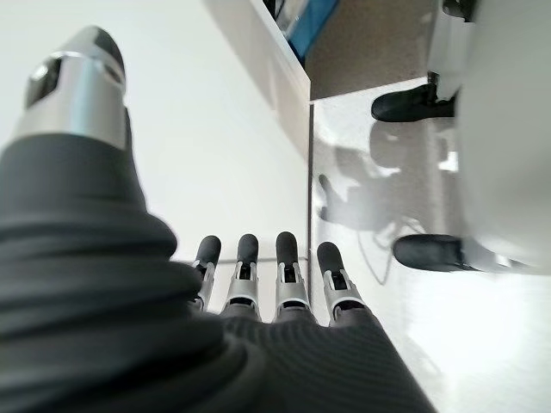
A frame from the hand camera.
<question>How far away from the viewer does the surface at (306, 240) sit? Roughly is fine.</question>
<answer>554 millimetres</answer>
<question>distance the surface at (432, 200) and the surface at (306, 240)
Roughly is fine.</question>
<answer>247 millimetres</answer>
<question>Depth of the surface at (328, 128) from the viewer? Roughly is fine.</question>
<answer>654 millimetres</answer>
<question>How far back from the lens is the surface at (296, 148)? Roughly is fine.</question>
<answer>539 millimetres</answer>
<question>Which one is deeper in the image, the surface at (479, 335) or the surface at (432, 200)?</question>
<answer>The surface at (432, 200)</answer>
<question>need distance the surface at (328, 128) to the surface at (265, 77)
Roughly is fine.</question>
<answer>269 millimetres</answer>
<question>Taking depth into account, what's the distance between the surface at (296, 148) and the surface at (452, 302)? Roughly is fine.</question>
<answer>381 millimetres</answer>
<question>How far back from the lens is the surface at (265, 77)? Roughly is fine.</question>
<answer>439 millimetres</answer>
